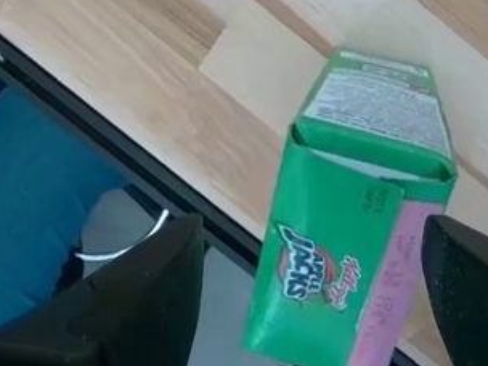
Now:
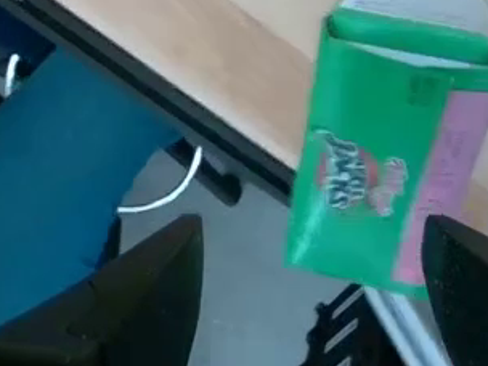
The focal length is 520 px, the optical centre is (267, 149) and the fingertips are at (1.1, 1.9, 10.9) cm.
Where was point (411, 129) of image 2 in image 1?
[366, 232]
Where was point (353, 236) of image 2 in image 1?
[311, 325]
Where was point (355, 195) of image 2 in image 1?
[312, 288]
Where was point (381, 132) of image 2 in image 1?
[337, 232]
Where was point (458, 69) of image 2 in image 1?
[409, 181]
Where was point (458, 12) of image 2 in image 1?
[412, 123]
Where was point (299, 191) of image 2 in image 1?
[260, 280]
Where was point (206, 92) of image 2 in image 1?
[179, 161]
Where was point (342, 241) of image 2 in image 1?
[301, 329]
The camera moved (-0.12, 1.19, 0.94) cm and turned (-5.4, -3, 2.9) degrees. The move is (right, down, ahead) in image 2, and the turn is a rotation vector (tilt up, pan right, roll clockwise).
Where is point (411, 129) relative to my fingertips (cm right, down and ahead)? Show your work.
Match in image 1: (366, 232)
Lens distortion: small
With the camera's turn undone = (366, 232) rotated by (5.4, 3, -2.9) degrees = (396, 177)
Shift in y = 177 - 129 = 48 px
Pixels from centre = 177 - 149 = 28 px
Depth = (focal length * move down - pixels from centre * move ahead) / shift = (520 * 1.19 - 28 * 0.94) / 48 = (618.8 - 26.32) / 48 = 592.48 / 48 = 12.3 cm
Right of the camera = (x - centre x) * depth / focal length = (411 - 267) * 12.3 / 520 = 3.4 cm
Down from the camera = (y - centre y) * depth / focal length = (129 - 149) * 12.3 / 520 = -0.5 cm
From the fingertips = (right, down, depth) - fingertips = (3.4, -0.5, 12.3) - (1.1, 1.9, 10.9) = (2.3, -2.4, 1.4) cm
Between the fingers? no
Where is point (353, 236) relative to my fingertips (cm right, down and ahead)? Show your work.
Match in image 1: (311, 325)
Lens distortion: small
With the camera's turn undone = (311, 325) rotated by (5.4, 3, -2.9) degrees = (345, 270)
Shift in y = 270 - 236 = 34 px
Pixels from centre = 270 - 149 = 121 px
Depth = (focal length * move down - pixels from centre * move ahead) / shift = (520 * 1.19 - 121 * 0.94) / 34 = (618.8 - 113.74) / 34 = 505.06 / 34 = 14.9 cm
Right of the camera = (x - centre x) * depth / focal length = (353 - 267) * 14.9 / 520 = 2.5 cm
Down from the camera = (y - centre y) * depth / focal length = (236 - 149) * 14.9 / 520 = 2.5 cm
From the fingertips = (right, down, depth) - fingertips = (2.5, 2.5, 14.9) - (1.1, 1.9, 10.9) = (1.4, 0.6, 4.0) cm
Between the fingers? no
